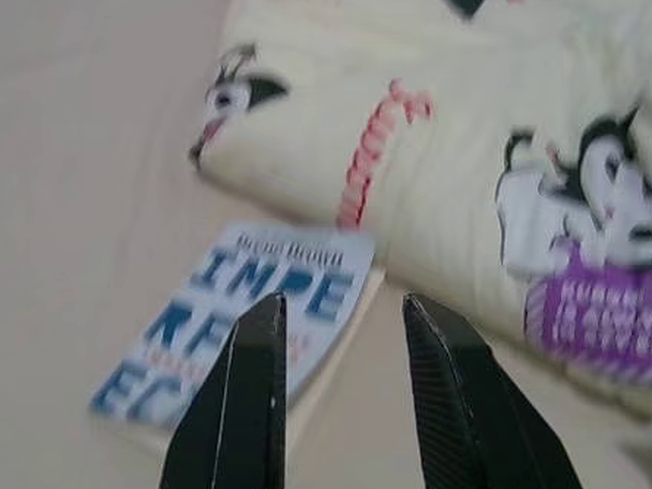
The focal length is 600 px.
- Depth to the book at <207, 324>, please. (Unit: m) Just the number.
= 0.452
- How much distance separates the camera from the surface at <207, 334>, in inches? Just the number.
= 17.5
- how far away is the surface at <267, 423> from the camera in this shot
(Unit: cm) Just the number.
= 7.5
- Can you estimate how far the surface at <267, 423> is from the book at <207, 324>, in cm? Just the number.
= 38.8
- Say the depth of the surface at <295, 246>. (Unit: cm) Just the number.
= 49.4
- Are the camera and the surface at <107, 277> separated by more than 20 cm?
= yep
